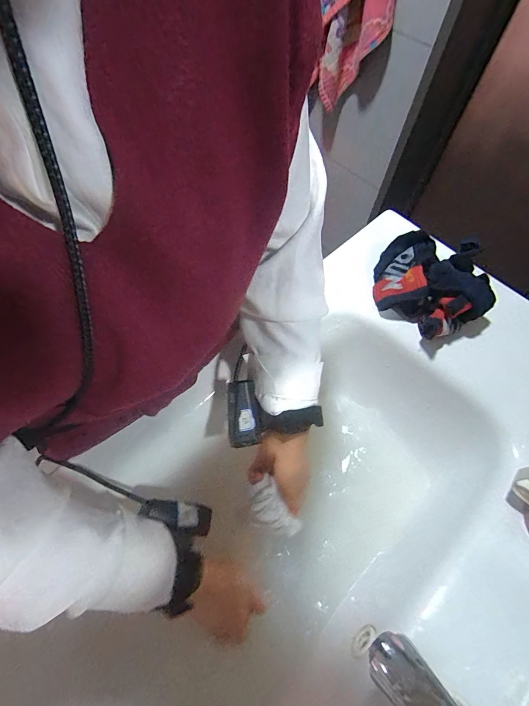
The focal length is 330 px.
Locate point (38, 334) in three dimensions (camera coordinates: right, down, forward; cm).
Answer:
(-10.8, -0.8, 15.9)

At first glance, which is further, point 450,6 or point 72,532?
point 450,6

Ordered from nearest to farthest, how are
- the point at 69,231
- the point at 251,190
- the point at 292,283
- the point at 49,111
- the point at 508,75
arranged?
the point at 49,111 < the point at 69,231 < the point at 251,190 < the point at 292,283 < the point at 508,75

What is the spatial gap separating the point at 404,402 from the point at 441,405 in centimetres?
4.9

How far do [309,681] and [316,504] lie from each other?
0.583ft

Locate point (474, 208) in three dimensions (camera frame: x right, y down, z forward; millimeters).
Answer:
(722, -492, 1143)

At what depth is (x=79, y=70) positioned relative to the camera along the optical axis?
12.4 centimetres

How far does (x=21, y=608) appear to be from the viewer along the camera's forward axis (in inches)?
8.00

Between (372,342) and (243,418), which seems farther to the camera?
(372,342)

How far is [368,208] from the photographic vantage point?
1165 mm

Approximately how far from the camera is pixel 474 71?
974 millimetres

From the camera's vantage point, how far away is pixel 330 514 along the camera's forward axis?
441 millimetres

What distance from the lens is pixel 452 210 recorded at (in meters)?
1.190

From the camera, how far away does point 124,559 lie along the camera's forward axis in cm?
24.9

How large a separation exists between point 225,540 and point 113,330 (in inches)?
11.97

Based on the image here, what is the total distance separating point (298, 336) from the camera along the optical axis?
1.041 ft

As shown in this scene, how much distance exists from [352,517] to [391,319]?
0.887 ft

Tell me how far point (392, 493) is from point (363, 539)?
0.240 feet

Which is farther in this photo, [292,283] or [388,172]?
[388,172]

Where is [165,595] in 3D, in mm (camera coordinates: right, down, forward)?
(-82, 204, 270)

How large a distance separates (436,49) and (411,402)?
0.888 meters

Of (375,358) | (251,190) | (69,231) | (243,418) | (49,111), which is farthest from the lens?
(375,358)

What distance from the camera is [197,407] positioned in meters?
0.393
